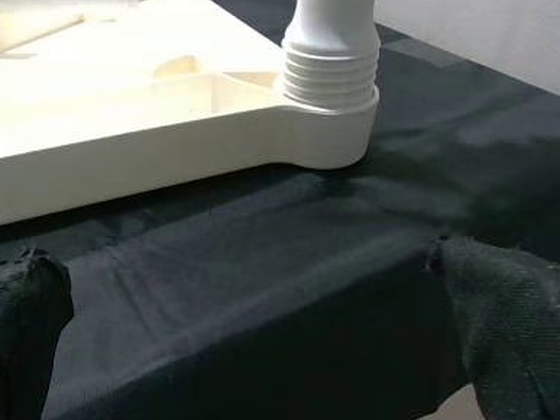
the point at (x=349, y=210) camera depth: 291 millimeters
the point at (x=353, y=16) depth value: 289 millimeters
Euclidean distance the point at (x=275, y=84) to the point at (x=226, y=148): 45 millimeters
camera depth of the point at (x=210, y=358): 221 millimeters
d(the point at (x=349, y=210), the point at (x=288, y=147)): 51 millimeters
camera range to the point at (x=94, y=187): 282 millimeters
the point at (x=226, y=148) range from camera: 307 millimeters
